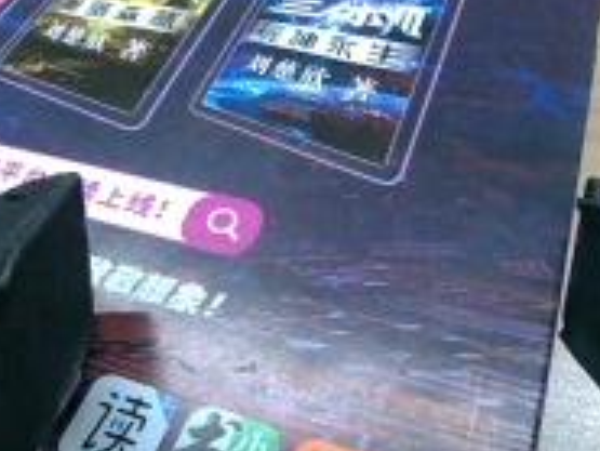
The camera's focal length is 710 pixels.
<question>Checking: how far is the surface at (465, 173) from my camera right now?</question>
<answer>about 9.7 centimeters</answer>
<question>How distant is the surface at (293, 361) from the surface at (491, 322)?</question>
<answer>about 2.3 centimeters</answer>
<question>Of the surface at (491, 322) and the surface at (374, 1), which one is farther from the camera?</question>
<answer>the surface at (374, 1)</answer>
